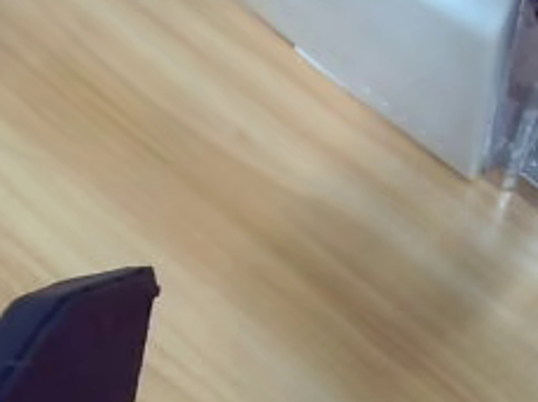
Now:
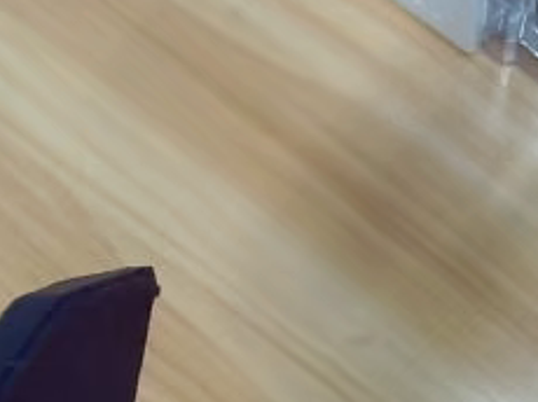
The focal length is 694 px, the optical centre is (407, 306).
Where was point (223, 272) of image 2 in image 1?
[221, 391]
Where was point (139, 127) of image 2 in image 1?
[142, 244]
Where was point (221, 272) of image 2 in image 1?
[219, 391]
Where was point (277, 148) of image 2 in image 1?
[279, 267]
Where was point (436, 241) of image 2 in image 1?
[436, 363]
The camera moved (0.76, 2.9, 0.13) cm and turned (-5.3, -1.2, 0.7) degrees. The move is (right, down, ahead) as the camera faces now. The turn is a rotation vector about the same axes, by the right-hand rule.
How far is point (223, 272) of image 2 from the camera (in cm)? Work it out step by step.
Same point in image 1: (221, 391)
Lens distortion: small
Corrected for the turn = (221, 391) rotated by (5.3, 1.2, -0.7) degrees = (238, 328)
Disparity in y = 328 − 272 = 56 px
Pixels from centre = 328 − 306 = 22 px
Depth = (focal length × move down − pixels from centre × move ahead) ÷ disparity = (694 × 2.9 − 22 × 0.13) ÷ 56 = (2012.6 − 2.86) ÷ 56 = 2009.74 ÷ 56 = 35.9 cm
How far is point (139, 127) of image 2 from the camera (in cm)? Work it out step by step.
Same point in image 1: (142, 244)
Lens distortion: small
Corrected for the turn = (142, 244) rotated by (5.3, 1.2, -0.7) degrees = (154, 182)
Disparity in y = 182 − 127 = 55 px
Pixels from centre = 182 − 306 = -124 px
Depth = (focal length × move down − pixels from centre × move ahead) ÷ disparity = (694 × 2.9 − (-124) × 0.13) ÷ 55 = (2012.6 − (-16.12)) ÷ 55 = 2028.72 ÷ 55 = 36.9 cm
